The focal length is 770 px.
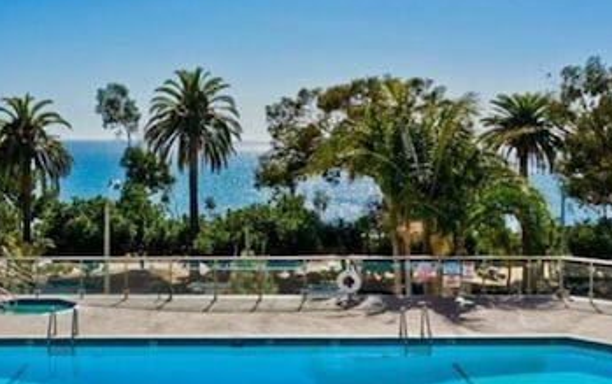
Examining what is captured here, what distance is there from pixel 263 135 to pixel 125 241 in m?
11.6

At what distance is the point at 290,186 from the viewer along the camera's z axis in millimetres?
39653

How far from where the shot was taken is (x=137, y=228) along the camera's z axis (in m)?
34.8

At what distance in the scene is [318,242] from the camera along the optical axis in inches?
1282

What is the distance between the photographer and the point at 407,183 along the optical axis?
1798cm

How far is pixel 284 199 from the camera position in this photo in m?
35.8

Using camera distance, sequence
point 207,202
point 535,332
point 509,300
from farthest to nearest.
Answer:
point 207,202 → point 509,300 → point 535,332

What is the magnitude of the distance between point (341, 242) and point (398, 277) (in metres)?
16.3

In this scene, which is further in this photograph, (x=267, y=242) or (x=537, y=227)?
(x=267, y=242)

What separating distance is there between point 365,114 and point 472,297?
205 inches

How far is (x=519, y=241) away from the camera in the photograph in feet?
66.2

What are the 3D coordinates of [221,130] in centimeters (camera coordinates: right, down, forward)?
(-381, -275, 3496)

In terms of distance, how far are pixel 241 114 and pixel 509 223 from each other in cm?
1849

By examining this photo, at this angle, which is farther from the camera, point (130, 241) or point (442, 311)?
point (130, 241)

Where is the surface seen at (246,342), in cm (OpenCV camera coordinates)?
(-106, 269, 1362)

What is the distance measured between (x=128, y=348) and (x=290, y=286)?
4.41 m

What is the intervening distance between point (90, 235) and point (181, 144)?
5.74m

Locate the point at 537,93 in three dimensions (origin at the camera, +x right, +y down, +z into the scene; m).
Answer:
(9.64, -4.07, 33.76)

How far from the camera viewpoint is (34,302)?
16.2 metres

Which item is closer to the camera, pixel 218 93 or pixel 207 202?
pixel 218 93

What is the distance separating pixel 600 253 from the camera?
2970cm

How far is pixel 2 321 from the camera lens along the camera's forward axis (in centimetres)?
1444

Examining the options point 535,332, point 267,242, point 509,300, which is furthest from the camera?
point 267,242
